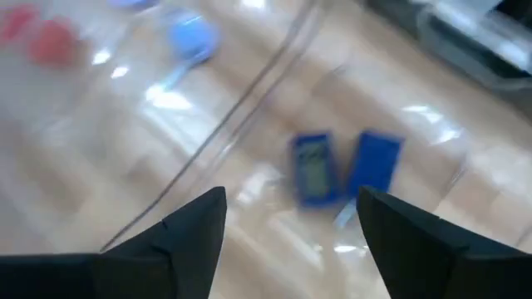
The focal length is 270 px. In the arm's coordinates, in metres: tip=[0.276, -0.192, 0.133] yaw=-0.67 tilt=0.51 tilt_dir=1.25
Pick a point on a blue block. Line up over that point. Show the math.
Blue block: pixel (317, 179)
Where the gripper would land: (311, 186)
Gap right in the image ≈ 0.005 m
Gap up in the image ≈ 0.007 m
Image right, in the arm's axes = (cos(yaw), sin(yaw)) = (cos(-0.67), sin(-0.67)) = (0.784, -0.621)
Image up, in the arm's axes = (-sin(yaw), cos(yaw)) = (0.621, 0.784)
Move = gap right × image right + gap up × image up = 0.005 × (0.784, -0.621) + 0.007 × (0.621, 0.784) = (0.008, 0.002) m
New position = tip + move = (0.276, -0.192) + (0.008, 0.002) = (0.284, -0.190) m
Distance to move = √(0.008² + 0.002²) = 0.008 m
Lined up to begin with (within 0.02 m)? 0.008 < 0.02, so yes
